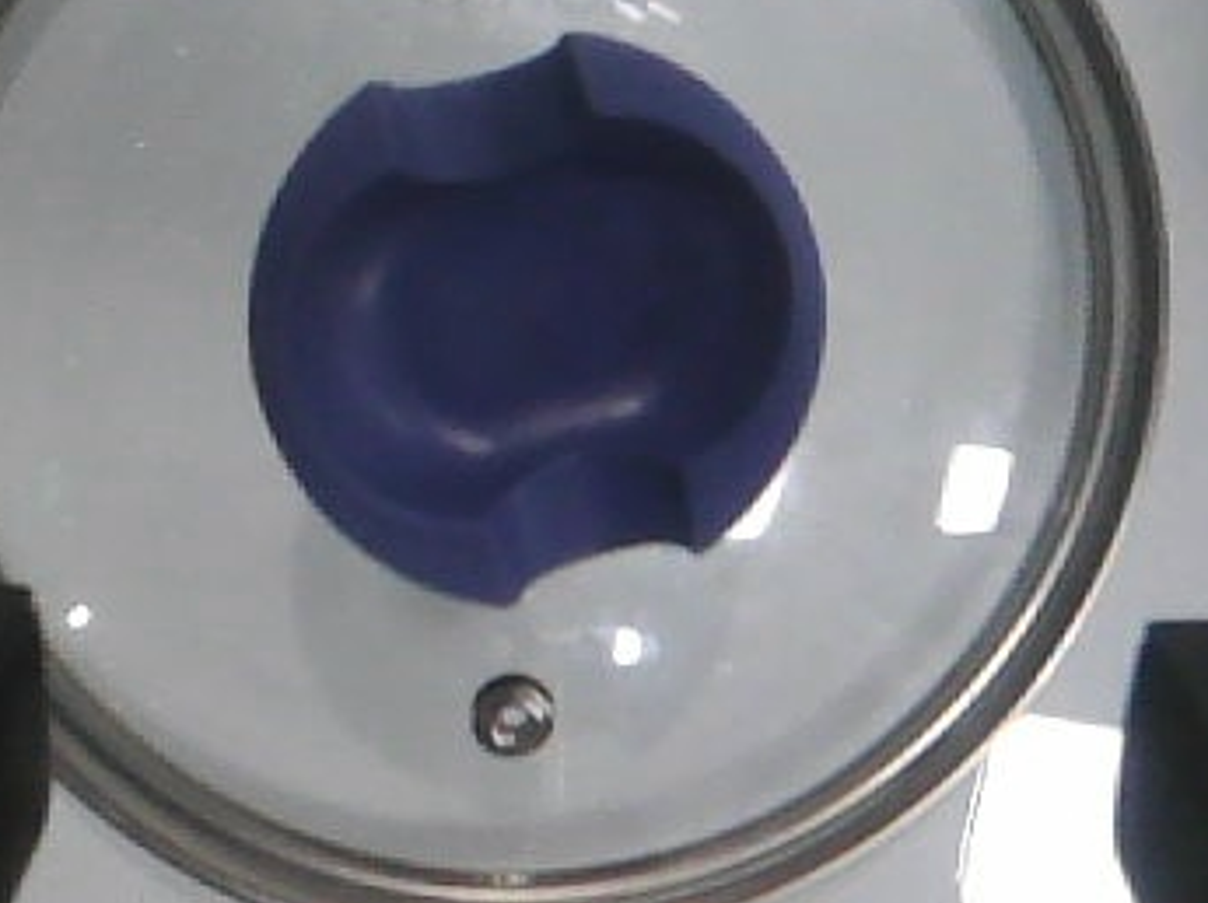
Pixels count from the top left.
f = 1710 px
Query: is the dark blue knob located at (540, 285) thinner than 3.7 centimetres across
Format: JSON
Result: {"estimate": false}
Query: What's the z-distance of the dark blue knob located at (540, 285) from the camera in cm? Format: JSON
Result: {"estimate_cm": 19.1}
